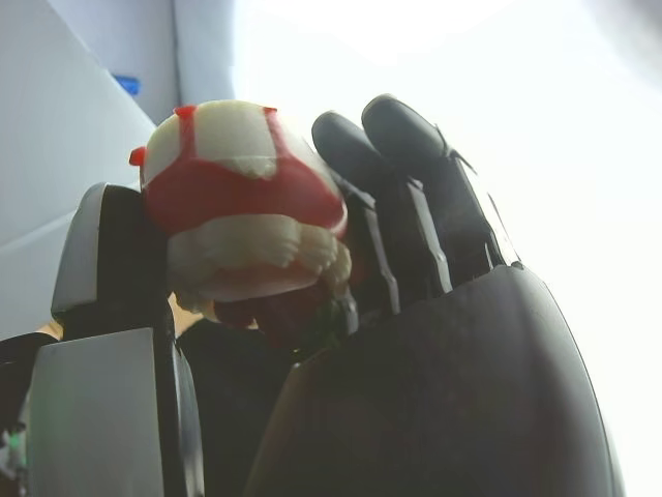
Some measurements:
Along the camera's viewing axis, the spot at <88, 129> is 7.9 in out.
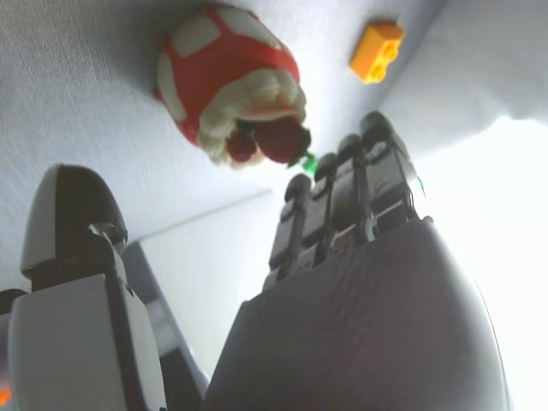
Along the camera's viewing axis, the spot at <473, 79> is 8.5 in out.
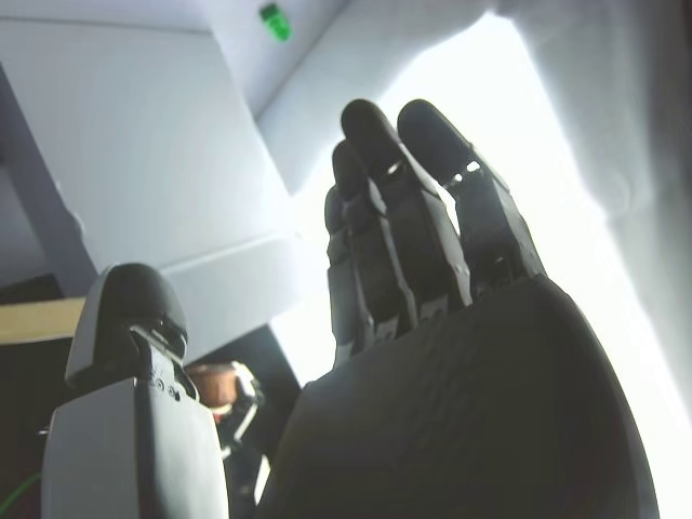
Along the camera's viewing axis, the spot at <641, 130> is 8.3 in out.
